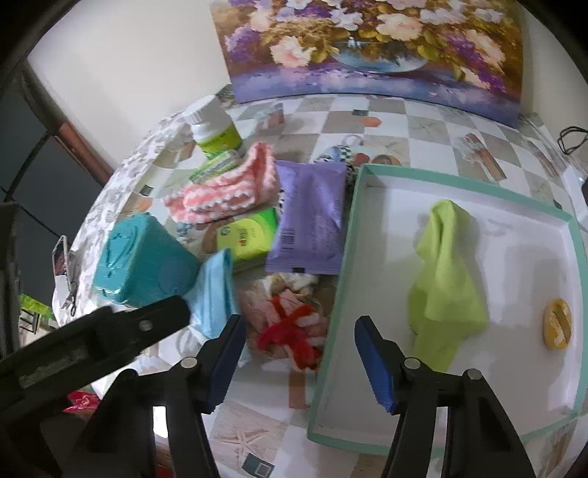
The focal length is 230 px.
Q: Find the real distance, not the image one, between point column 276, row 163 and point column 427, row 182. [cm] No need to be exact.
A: ~15 cm.
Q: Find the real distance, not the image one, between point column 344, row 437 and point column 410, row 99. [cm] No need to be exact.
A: ~47 cm.
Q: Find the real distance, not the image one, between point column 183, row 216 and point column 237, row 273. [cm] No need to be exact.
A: ~12 cm.
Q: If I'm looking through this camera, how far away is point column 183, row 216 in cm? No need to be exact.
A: ~26 cm.
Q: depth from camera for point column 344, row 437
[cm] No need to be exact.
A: ~13 cm.
